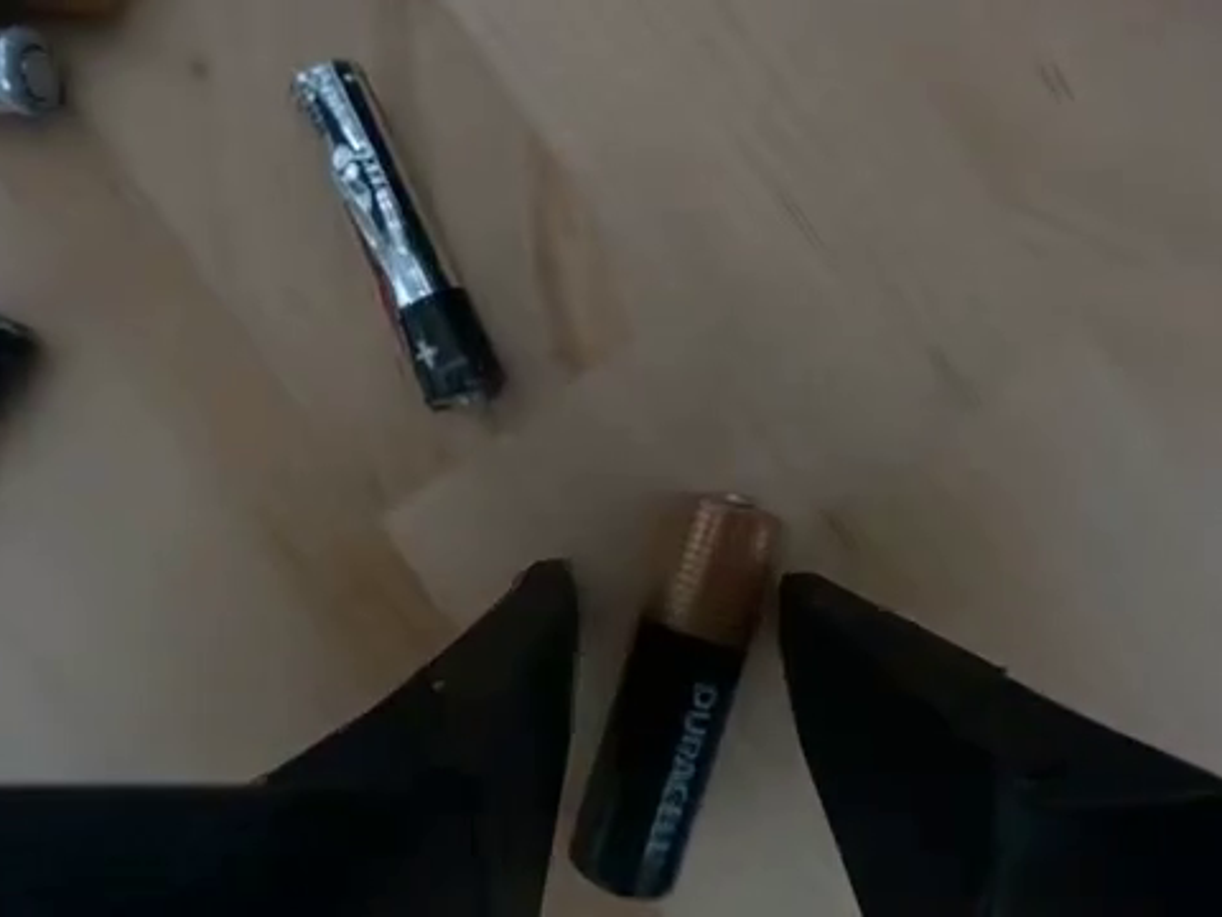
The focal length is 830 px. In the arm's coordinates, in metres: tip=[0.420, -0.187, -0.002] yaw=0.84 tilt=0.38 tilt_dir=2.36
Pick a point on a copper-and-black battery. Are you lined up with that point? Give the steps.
Copper-and-black battery: pixel (675, 727)
Where the gripper would land: (674, 609)
Offset right in the picture ≈ -0.001 m
Offset up in the picture ≈ -0.012 m
Picture right, in the arm's axes = (cos(yaw), sin(yaw)) = (cos(0.84), sin(0.84)) = (0.667, 0.745)
Picture up, in the arm's axes = (-sin(yaw), cos(yaw)) = (-0.745, 0.667)
Move = offset right · picture right + offset up · picture up = -0.001 · (0.667, 0.745) + (-0.012) · (-0.745, 0.667) = (0.008, -0.009) m
New position = tip + move = (0.420, -0.187) + (0.008, -0.009) = (0.428, -0.196) m
Distance to move = √(0.008² + (-0.009)²) = 0.012 m
Lined up (within 0.02 m)? 0.012 < 0.02, so yes
